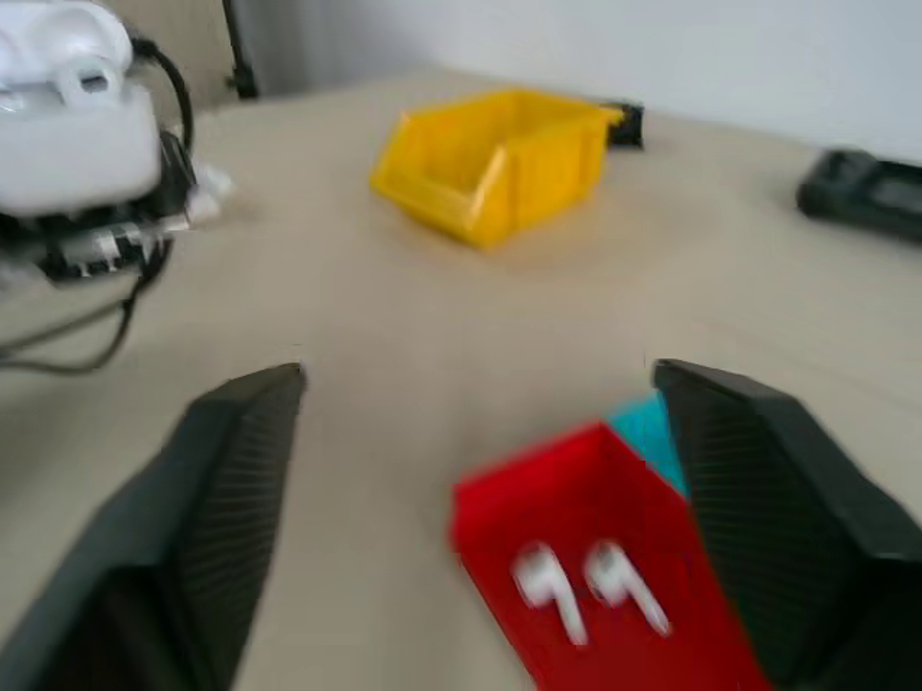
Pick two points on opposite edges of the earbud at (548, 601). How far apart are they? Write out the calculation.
Physical size ≈ 1.6 cm
Edges: (535, 608), (572, 590)
Size in the image = √((572 - 535)² + (608 - 590)²) = 41 px
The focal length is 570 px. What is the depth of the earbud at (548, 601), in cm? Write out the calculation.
Distance = focal length · physical size / size in the image = 570 · 1.6 / 41 = 22.2 cm
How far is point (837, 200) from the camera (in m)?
0.471
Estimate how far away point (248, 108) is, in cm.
78.8
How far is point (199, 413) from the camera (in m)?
0.073
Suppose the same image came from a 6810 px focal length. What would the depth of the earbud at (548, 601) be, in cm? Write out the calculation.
Distance = focal length · physical size / size in the image = 6810 · 1.6 / 41 = 265.8 cm
